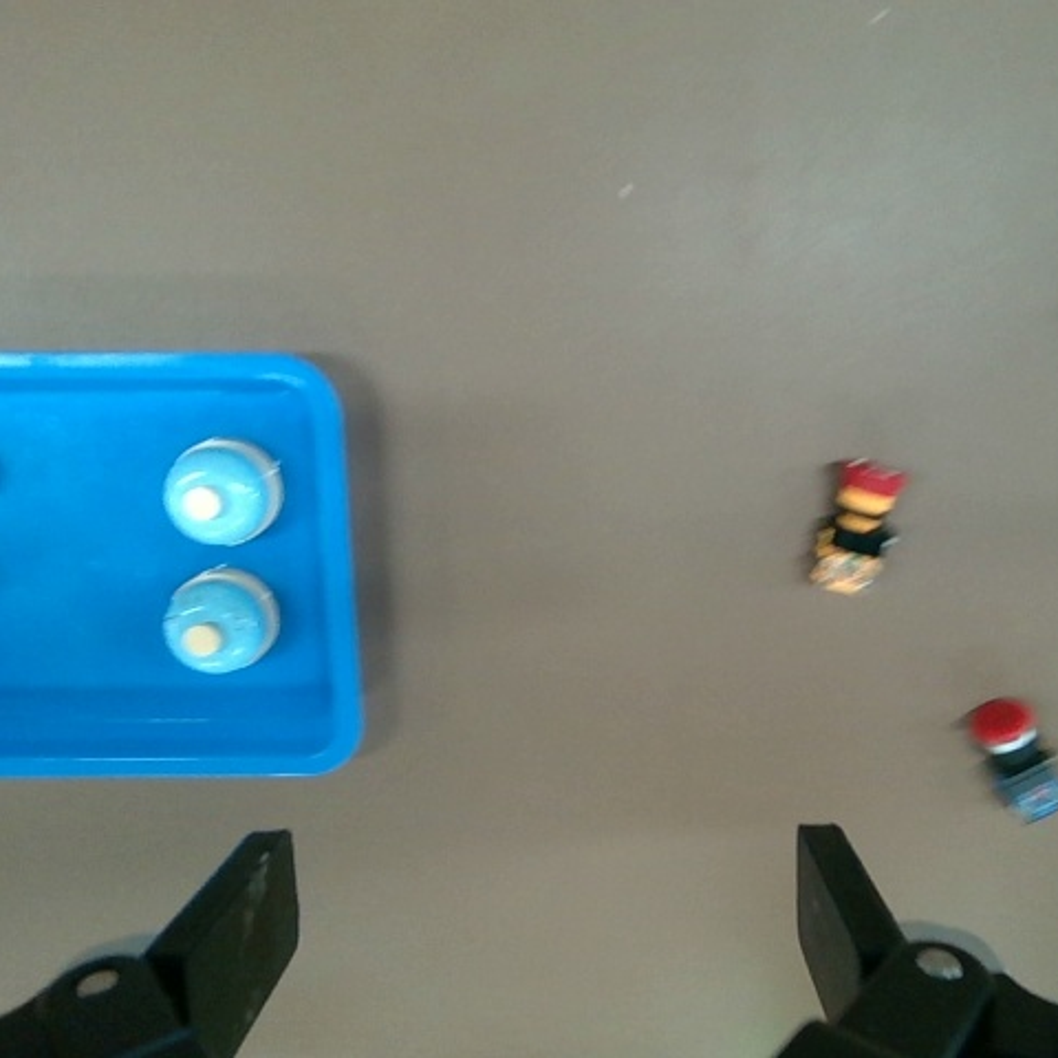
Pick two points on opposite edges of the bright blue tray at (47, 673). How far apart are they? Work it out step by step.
Actual size ≈ 26.0 cm
Edge pixels: (125, 355), (128, 774)
Apparent size = √((128 - 125)² + (774 - 355)²) = 419 px
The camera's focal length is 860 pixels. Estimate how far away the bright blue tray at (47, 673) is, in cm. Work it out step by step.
Distance from the camera = focal length × actual size / apparent size = 860 × 26.0 / 419 = 53.4 cm
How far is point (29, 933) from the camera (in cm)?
59.9
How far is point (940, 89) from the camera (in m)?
0.48
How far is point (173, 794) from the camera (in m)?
0.58
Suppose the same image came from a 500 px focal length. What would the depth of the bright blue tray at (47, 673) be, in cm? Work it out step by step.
Distance from the camera = focal length × actual size / apparent size = 500 × 26.0 / 419 = 31.0 cm
